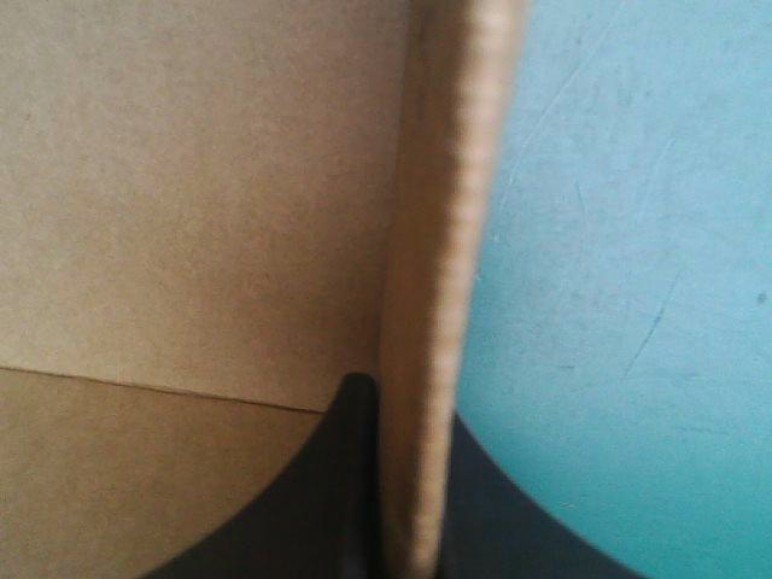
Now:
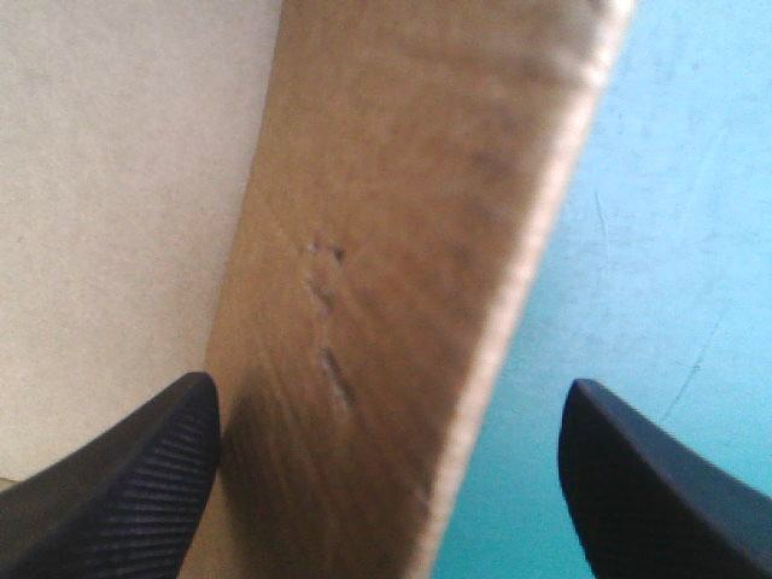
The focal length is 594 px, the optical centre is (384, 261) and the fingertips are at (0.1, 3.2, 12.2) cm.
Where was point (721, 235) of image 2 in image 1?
[674, 215]
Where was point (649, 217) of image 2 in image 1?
[618, 202]
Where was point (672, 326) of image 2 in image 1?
[638, 284]
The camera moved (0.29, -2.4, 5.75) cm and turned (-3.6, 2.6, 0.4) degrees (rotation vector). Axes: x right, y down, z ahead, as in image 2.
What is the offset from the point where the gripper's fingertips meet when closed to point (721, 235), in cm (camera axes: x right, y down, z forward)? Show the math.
In image 1: (674, 215)
Lens distortion: small
Without the rotation = (674, 215) rotated by (3.6, -2.6, -0.4) degrees = (643, 177)
Disparity in x = 643 − 721 = -78 px
Pixels from centre = 643 − 384 = 259 px
Depth = (focal length × move right − pixels from centre × move ahead) / disparity = (594 × 0.29 − 259 × 5.75) / (-78) = (172.26 − 1489.25) / (-78) = -1316.99 / (-78) = 16.9 cm
Right of the camera = (x − centre x) × depth / focal length = (721 − 384) × 16.9 / 594 = 9.6 cm
Down from the camera = (y − centre y) × depth / focal length = (235 − 261) × 16.9 / 594 = -0.7 cm
From the fingertips = (right, down, depth) − fingertips = (9.6, -0.7, 16.9) − (0.1, 3.2, 12.2) = (9.5, -3.9, 4.7) cm
Between the fingers? no
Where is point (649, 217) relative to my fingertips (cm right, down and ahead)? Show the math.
In image 1: (618, 202)
Lens distortion: small
Without the rotation = (618, 202) rotated by (3.6, -2.6, -0.4) degrees = (589, 164)
Disparity in x = 589 − 649 = -60 px
Pixels from centre = 589 − 384 = 205 px
Depth = (focal length × move right − pixels from centre × move ahead) / disparity = (594 × 0.29 − 205 × 5.75) / (-60) = (172.26 − 1178.75) / (-60) = -1006.49 / (-60) = 16.8 cm
Right of the camera = (x − centre x) × depth / focal length = (649 − 384) × 16.8 / 594 = 7.5 cm
Down from the camera = (y − centre y) × depth / focal length = (217 − 261) × 16.8 / 594 = -1.2 cm
From the fingertips = (right, down, depth) − fingertips = (7.5, -1.2, 16.8) − (0.1, 3.2, 12.2) = (7.4, -4.4, 4.6) cm
Between the fingers? no
